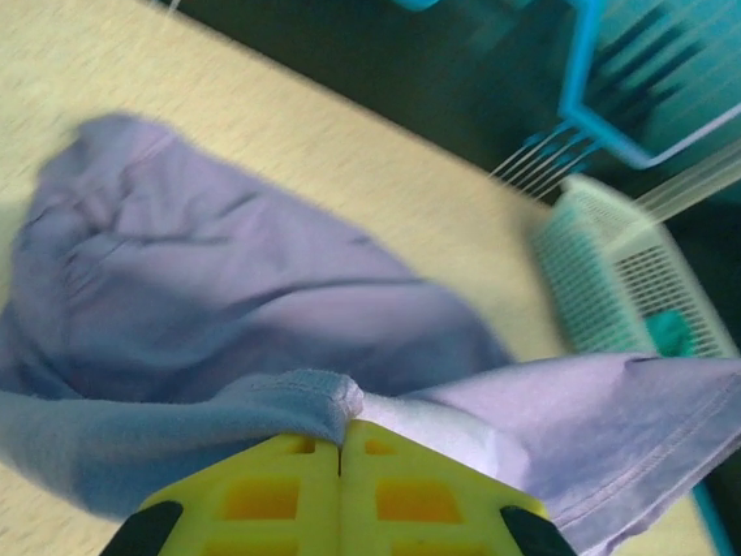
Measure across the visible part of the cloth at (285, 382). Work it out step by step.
True size: about 38.9 cm
Edge pixels: (13, 272), (643, 528)
Apparent size = sqrt((643 - 13)^2 + (528 - 272)^2) = 680 px
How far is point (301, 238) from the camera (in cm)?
45.1
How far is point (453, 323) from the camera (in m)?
0.481
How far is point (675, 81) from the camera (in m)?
0.656
